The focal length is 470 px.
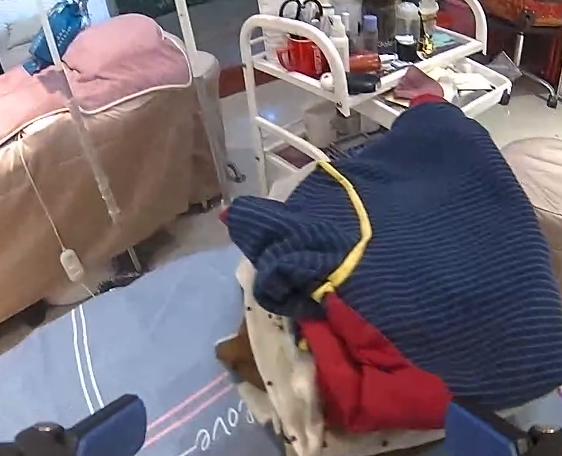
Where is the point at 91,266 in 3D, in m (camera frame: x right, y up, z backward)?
(-0.491, -0.091, -1.143)

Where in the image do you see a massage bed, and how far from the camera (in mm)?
[4, 182], 885 mm

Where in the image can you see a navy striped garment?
(439, 264)

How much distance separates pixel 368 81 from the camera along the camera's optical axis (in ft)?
2.699

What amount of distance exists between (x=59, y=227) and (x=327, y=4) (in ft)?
2.565

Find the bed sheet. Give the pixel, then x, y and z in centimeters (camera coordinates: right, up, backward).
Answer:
(36, 372), at (-27.0, -15.1, -44.4)

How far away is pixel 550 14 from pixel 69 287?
2036mm

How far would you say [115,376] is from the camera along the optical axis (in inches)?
16.44

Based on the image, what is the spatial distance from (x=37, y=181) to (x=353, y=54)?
720mm

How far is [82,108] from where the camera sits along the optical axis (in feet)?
3.073

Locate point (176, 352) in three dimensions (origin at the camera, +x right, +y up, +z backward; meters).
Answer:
(-0.099, -0.115, -0.421)

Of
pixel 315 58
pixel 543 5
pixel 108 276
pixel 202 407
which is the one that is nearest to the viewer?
pixel 202 407

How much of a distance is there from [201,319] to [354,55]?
26.30 inches

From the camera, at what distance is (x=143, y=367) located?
1.368 feet

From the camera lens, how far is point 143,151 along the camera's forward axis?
1.087 meters

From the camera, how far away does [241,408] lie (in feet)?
1.207

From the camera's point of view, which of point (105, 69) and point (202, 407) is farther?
point (105, 69)

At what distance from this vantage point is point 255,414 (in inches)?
14.19

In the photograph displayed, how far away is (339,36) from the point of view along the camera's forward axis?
855mm

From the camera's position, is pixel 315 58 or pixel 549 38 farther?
pixel 549 38
